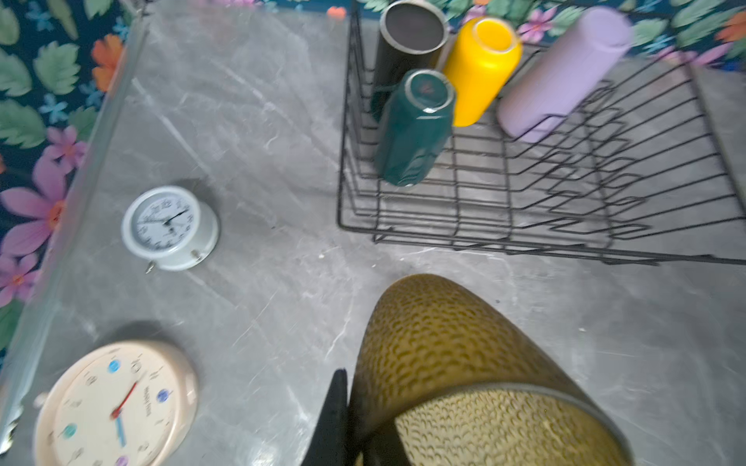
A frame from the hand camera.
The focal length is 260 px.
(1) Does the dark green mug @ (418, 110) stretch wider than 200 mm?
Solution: no
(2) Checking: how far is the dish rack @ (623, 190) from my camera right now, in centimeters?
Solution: Close to 41.3 cm.
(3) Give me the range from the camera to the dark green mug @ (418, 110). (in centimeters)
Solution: Roughly 24.9 cm.
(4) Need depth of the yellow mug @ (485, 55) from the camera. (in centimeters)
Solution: 29.5 cm or so.
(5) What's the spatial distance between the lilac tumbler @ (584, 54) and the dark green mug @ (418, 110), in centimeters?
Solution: I get 20.2 cm.
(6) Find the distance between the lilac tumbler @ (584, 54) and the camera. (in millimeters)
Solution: About 280 mm from the camera.
